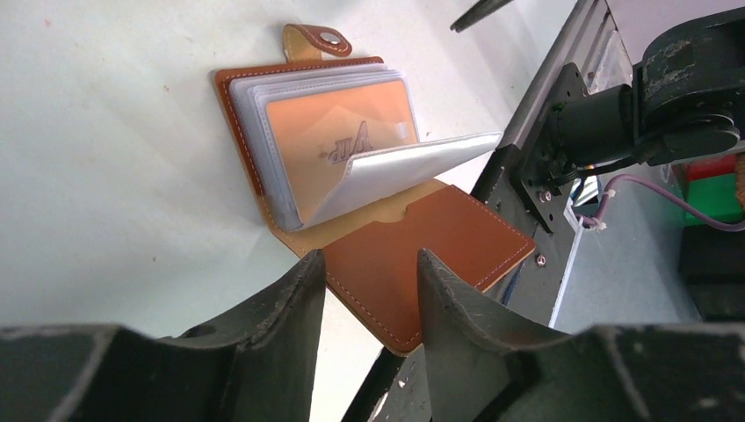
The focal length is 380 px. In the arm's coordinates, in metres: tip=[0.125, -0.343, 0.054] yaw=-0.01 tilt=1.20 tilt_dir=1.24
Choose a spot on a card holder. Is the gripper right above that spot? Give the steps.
Card holder: pixel (430, 217)
Going straight down, the gripper lands at: (356, 258)
Gap right in the picture ≈ 0.046 m
Gap up in the picture ≈ 0.022 m
Picture right, in the arm's axes = (cos(yaw), sin(yaw)) = (cos(-0.01), sin(-0.01)) = (1.000, -0.010)
Picture up, in the arm's axes = (-sin(yaw), cos(yaw)) = (0.010, 1.000)
Move = gap right × picture right + gap up × picture up = 0.046 × (1.000, -0.010) + 0.022 × (0.010, 1.000) = (0.046, 0.022) m
Goal = tip + move = (0.125, -0.343) + (0.046, 0.022) = (0.171, -0.321) m
Length of the move = √(0.046² + 0.022²) = 0.051 m
Lined up (within 0.02 m)? 0.051 ≥ 0.02, so no
